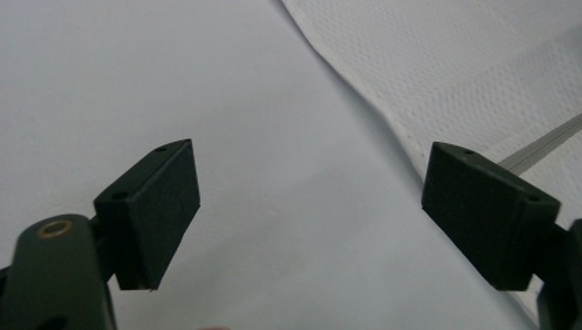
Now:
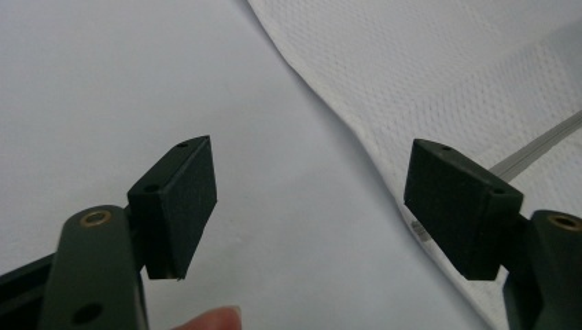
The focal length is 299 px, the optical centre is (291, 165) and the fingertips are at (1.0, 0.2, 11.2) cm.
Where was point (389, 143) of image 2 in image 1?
[415, 127]
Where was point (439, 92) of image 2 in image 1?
[460, 83]
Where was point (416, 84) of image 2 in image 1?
[437, 75]
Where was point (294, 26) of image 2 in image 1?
[320, 16]
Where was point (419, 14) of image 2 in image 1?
[438, 10]
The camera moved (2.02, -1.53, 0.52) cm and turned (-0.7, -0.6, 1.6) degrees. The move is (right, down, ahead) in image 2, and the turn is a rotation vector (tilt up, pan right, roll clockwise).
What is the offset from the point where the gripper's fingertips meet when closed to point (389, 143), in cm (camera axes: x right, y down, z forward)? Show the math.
In image 1: (415, 127)
Lens distortion: small
Corrected for the turn = (415, 127) rotated by (0.7, 0.6, -1.6) degrees = (418, 120)
Parallax in x = 418 − 389 = 29 px
Pixels from centre = 418 − 291 = 127 px
Depth = (focal length × move right − pixels from centre × move ahead) / parallax = (299 × 2.02 − 127 × 0.52) / 29 = (603.98 − 66.04) / 29 = 537.94 / 29 = 18.5 cm
Right of the camera = (x − centre x) × depth / focal length = (389 − 291) × 18.5 / 299 = 6.1 cm
Down from the camera = (y − centre y) × depth / focal length = (143 − 165) × 18.5 / 299 = -1.4 cm
From the fingertips = (right, down, depth) − fingertips = (6.1, -1.4, 18.5) − (1.0, 0.2, 11.2) = (5.1, -1.6, 7.3) cm
Between the fingers? no
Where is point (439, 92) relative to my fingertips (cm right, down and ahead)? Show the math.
In image 1: (460, 83)
Lens distortion: small
Corrected for the turn = (460, 83) rotated by (0.7, 0.6, -1.6) degrees = (462, 74)
Parallax in x = 462 − 439 = 23 px
Pixels from centre = 462 − 291 = 171 px
Depth = (focal length × move right − pixels from centre × move ahead) / parallax = (299 × 2.02 − 171 × 0.52) / 23 = (603.98 − 88.92) / 23 = 515.06 / 23 = 22.4 cm
Right of the camera = (x − centre x) × depth / focal length = (439 − 291) × 22.4 / 299 = 11.1 cm
Down from the camera = (y − centre y) × depth / focal length = (92 − 165) × 22.4 / 299 = -5.5 cm
From the fingertips = (right, down, depth) − fingertips = (11.1, -5.5, 22.4) − (1.0, 0.2, 11.2) = (10.1, -5.7, 11.2) cm
Between the fingers? no
